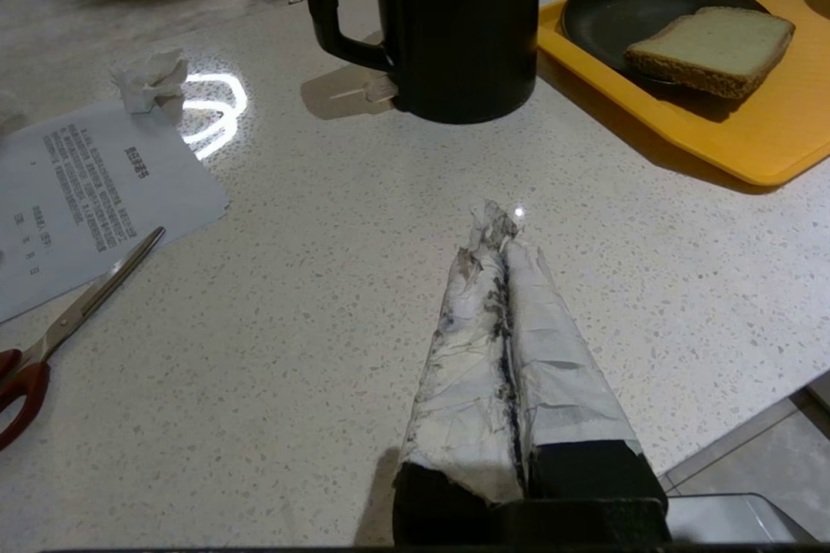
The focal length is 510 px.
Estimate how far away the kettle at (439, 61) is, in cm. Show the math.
Actual size ~ 16.2 cm
Edges: (347, 61), (535, 61)
Size in the image = 535 - 347 = 188 px
Depth = focal length * actual size / size in the image = 510 * 16.2 / 188 = 43.9 cm
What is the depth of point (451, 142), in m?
0.440
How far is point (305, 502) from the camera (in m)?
0.270
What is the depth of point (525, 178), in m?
0.407
